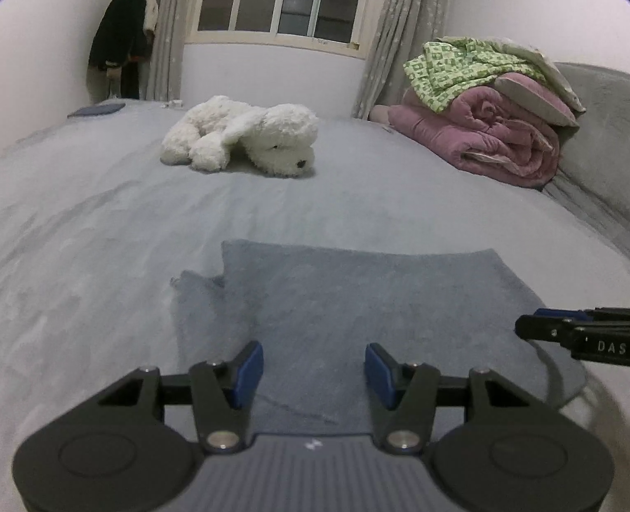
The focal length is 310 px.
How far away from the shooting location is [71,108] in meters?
1.405

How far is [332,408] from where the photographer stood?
0.144 metres

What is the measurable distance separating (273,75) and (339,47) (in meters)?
0.548

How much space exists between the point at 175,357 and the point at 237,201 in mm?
239

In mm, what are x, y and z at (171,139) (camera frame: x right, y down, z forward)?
(-243, -203, 464)

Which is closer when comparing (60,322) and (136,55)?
(60,322)

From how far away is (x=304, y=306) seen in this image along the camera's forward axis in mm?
196

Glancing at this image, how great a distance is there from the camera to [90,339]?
160mm

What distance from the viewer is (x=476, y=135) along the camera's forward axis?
0.814 metres

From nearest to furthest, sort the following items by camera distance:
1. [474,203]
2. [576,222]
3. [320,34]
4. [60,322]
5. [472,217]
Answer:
[60,322]
[472,217]
[474,203]
[576,222]
[320,34]

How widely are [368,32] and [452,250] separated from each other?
2273 millimetres

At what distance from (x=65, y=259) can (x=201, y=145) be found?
0.289 m

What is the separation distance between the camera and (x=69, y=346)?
150mm

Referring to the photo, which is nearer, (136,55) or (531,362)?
(531,362)

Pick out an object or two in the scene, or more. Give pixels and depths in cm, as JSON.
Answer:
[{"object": "bed", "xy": [89, 233], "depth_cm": 25.7}]

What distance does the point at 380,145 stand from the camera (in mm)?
851

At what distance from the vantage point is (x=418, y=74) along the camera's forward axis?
3.273 ft

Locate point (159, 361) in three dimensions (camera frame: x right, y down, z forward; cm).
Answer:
(-9.3, 6.2, 16.1)
